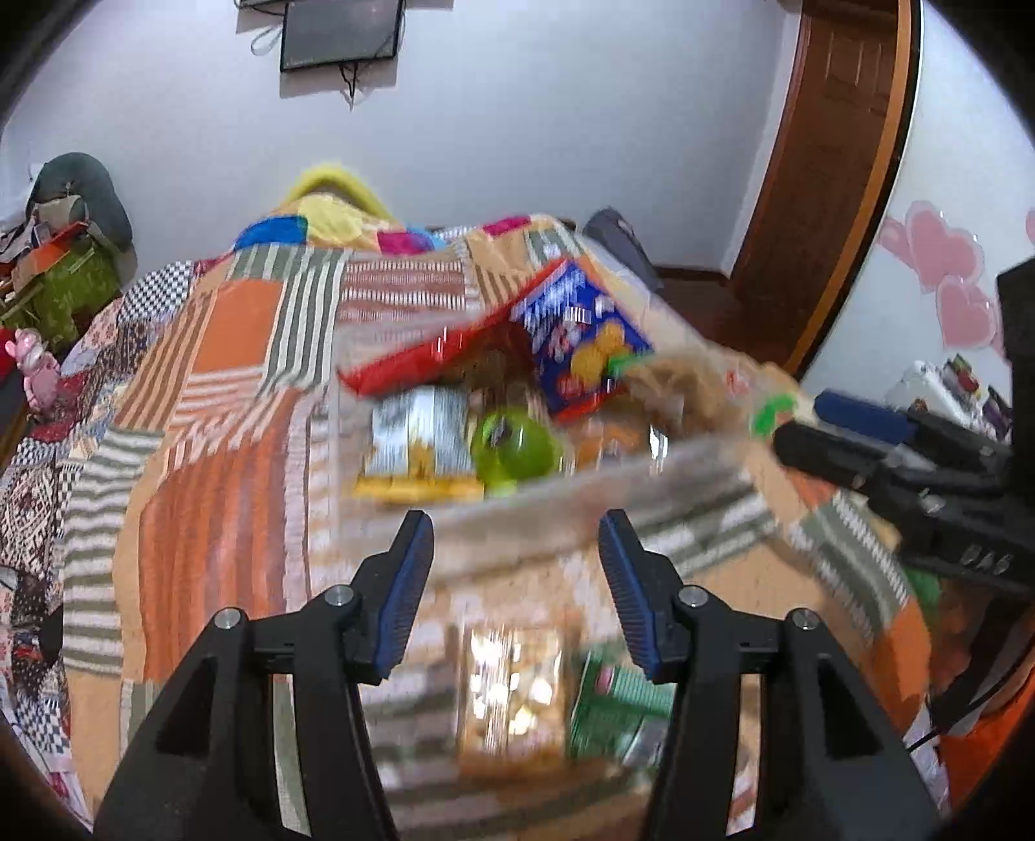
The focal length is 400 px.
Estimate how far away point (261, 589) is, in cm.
19.1
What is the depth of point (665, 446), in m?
0.23
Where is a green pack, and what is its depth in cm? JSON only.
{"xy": [621, 704], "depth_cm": 14.1}
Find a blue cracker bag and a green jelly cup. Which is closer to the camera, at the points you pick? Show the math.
Blue cracker bag: at (581, 336), depth: about 24.0 cm
Green jelly cup: at (513, 448), depth: about 19.8 cm
Depths: 19.8 < 24.0
Closer to the camera: green jelly cup
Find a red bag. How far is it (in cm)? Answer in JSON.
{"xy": [422, 358], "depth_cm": 21.1}
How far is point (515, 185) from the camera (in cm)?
140.3
